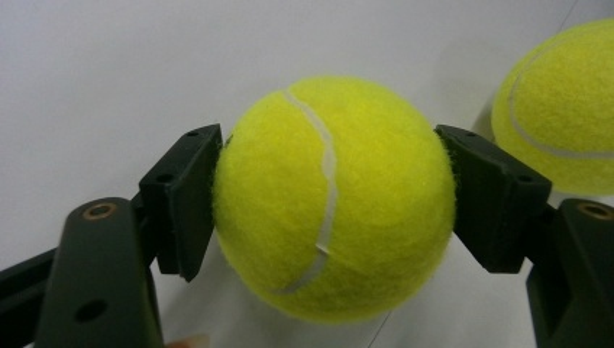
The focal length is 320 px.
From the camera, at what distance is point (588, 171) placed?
0.11 metres

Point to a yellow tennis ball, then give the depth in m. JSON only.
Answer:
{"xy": [333, 218], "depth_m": 0.069}

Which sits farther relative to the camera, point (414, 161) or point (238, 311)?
point (238, 311)

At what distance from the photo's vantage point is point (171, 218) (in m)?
0.07

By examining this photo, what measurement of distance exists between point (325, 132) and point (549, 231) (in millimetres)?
57

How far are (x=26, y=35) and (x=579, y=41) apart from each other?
0.21 m

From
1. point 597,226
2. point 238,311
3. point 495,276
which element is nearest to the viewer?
point 597,226

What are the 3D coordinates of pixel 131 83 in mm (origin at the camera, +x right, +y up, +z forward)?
(-72, 37, 127)

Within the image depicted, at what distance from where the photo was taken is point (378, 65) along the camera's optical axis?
6.05 inches

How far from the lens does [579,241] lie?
0.06 metres

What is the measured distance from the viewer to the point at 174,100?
0.13m

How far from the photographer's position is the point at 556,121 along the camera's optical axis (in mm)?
106

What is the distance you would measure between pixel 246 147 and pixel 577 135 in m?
0.11

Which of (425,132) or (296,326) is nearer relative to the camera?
(425,132)

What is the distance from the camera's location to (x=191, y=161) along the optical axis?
82 millimetres

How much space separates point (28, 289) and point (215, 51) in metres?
0.11

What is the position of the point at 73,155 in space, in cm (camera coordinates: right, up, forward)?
(-8.5, 0.7, 11.4)

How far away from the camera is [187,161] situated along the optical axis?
0.08 m
